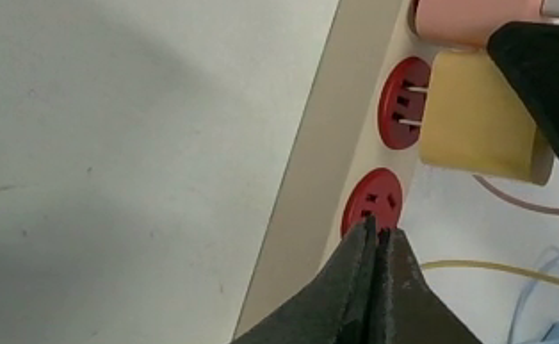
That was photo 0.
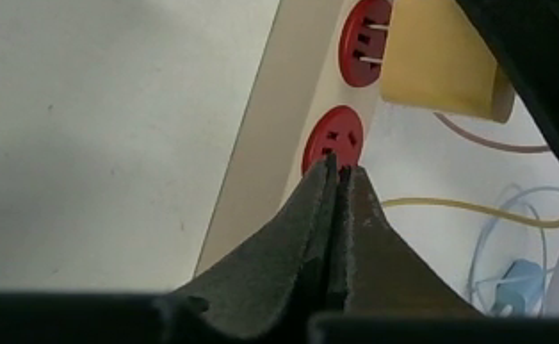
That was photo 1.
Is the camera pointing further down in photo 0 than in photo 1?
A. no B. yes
A. no

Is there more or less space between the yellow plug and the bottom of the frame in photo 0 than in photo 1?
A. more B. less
B. less

